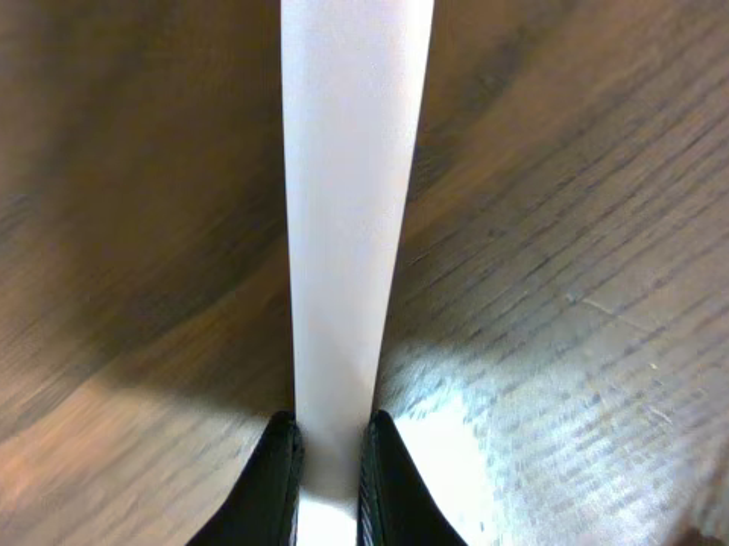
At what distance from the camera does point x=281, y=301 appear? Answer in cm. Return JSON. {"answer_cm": 9.4}
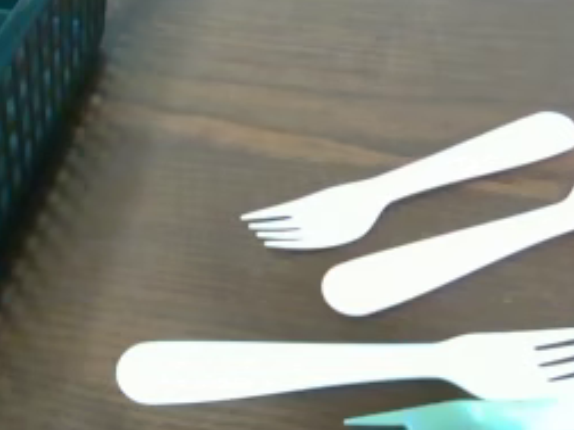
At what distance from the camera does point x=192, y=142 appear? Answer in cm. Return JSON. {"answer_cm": 31.5}
